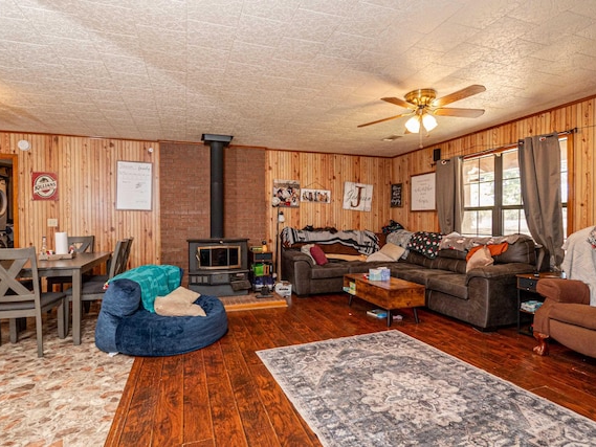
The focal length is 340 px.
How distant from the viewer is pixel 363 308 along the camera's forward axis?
4530 mm

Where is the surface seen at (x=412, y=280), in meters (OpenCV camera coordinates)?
(1.53, 0.76, 4.59)

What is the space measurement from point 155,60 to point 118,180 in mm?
3209

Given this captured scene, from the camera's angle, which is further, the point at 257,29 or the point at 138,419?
the point at 257,29

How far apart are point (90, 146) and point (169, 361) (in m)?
4.07

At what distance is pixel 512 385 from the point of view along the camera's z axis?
7.99ft

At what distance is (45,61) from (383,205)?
19.4ft

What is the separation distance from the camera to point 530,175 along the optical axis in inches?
167

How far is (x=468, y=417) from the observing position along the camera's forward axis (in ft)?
6.71

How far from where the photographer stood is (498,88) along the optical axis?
11.3 ft

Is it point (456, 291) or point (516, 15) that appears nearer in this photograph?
point (516, 15)

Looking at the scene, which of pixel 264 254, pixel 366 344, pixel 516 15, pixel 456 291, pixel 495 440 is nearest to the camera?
pixel 495 440

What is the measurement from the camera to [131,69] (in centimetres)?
293

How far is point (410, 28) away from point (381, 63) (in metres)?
0.51

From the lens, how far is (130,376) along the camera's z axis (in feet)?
8.33

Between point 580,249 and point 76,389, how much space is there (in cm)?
449

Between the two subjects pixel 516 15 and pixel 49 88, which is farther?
pixel 49 88

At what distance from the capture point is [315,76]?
314 cm

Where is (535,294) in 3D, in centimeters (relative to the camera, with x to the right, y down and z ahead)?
(255, 77, 370)

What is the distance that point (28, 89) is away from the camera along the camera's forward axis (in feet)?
11.0

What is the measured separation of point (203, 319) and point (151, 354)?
1.66 ft

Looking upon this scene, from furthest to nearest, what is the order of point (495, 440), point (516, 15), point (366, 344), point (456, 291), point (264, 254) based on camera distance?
point (264, 254)
point (456, 291)
point (366, 344)
point (516, 15)
point (495, 440)

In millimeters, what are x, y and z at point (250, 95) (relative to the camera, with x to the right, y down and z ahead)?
(-504, -1359, 3589)
